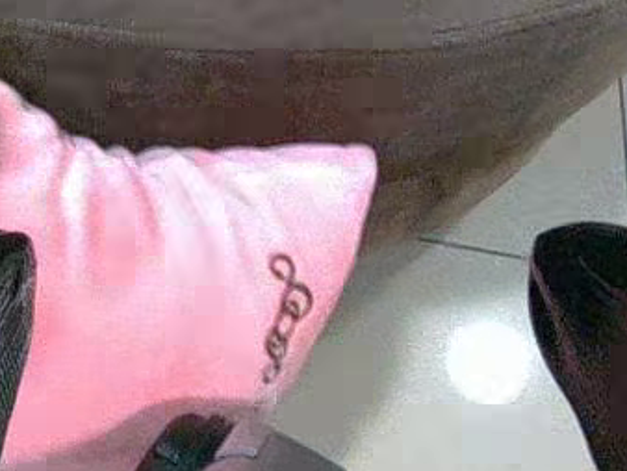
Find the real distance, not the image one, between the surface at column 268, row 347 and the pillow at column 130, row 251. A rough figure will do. It comes to 9 centimetres.
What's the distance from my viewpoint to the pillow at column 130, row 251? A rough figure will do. Roughly 28 centimetres from the viewpoint.
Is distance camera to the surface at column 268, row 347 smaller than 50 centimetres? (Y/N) Y.
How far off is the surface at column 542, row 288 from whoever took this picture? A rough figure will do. Estimated at 10 centimetres.
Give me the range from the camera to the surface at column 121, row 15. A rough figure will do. It's about 26 centimetres away.
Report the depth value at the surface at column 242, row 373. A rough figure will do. Around 33 centimetres.
